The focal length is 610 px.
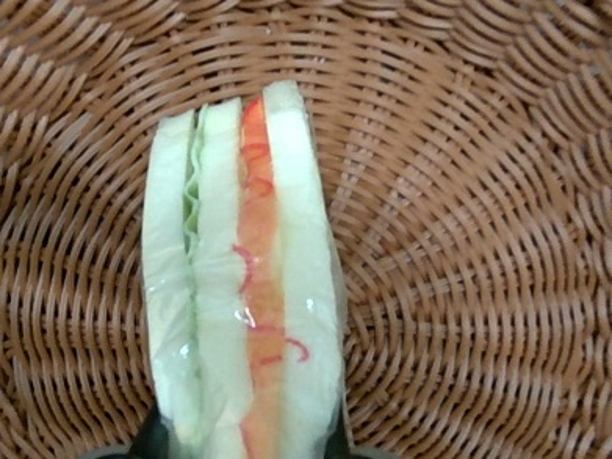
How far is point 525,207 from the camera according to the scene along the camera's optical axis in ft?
0.708

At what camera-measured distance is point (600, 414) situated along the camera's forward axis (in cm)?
21.4

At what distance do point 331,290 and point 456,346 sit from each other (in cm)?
9.4

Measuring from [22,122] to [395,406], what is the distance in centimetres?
16.5

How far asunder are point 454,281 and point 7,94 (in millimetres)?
164

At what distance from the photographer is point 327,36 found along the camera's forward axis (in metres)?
0.207

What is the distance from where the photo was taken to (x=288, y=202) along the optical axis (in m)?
0.155

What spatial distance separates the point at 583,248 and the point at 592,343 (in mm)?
35

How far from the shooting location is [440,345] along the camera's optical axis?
0.731 feet

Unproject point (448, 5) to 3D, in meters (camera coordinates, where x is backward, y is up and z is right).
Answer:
(-0.192, 0.071, 0.045)

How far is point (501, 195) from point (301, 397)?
0.117 m

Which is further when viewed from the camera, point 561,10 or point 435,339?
point 435,339

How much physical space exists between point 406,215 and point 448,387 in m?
0.066

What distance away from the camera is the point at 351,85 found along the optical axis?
21.0 centimetres

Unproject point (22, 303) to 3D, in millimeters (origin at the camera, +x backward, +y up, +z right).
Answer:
(-220, -27, -104)

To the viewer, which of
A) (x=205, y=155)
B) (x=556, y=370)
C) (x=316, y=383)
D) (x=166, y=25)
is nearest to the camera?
(x=316, y=383)

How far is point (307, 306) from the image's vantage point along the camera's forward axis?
144 millimetres

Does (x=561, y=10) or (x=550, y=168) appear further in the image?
(x=550, y=168)

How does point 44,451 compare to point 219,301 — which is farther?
point 44,451

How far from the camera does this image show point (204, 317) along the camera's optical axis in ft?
0.473

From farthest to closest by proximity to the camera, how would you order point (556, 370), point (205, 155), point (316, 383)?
point (556, 370), point (205, 155), point (316, 383)

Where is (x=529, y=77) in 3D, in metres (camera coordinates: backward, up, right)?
(-0.199, 0.050, 0.073)

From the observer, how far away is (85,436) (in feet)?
0.743
